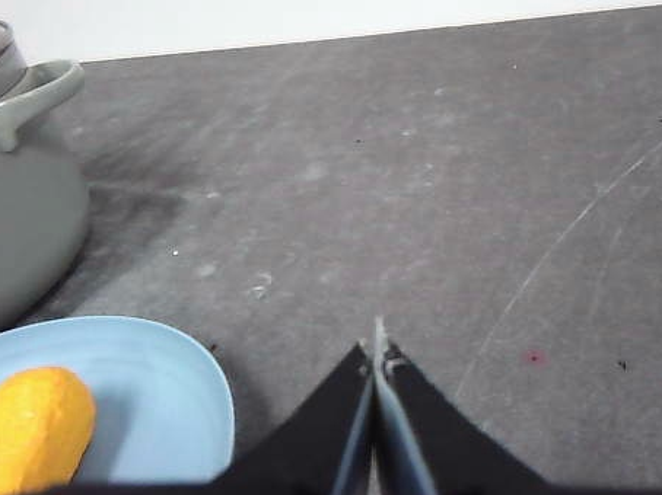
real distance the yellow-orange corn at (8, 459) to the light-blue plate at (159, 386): 7.4 centimeters
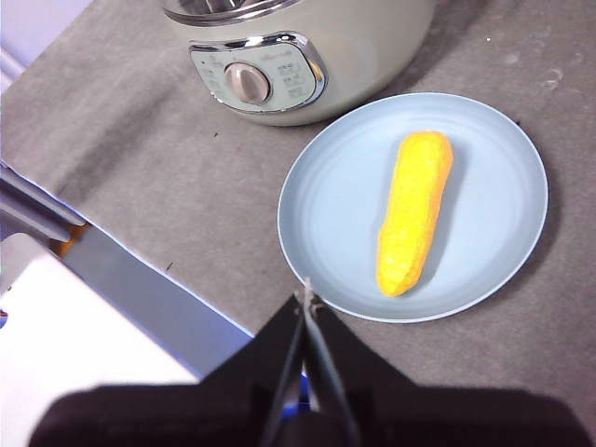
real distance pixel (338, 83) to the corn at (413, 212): 13.2 centimeters
